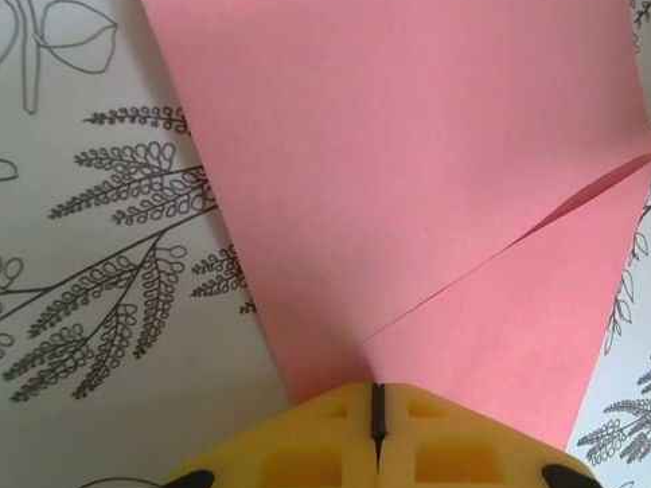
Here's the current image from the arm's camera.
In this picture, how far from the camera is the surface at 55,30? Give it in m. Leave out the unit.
0.070
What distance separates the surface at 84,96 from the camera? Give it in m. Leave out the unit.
0.072
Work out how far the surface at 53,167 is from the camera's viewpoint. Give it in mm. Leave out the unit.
72
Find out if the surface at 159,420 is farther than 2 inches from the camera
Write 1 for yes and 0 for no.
1
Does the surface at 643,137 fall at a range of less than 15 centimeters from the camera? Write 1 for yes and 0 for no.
1
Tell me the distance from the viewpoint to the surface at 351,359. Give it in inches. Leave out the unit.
3.7
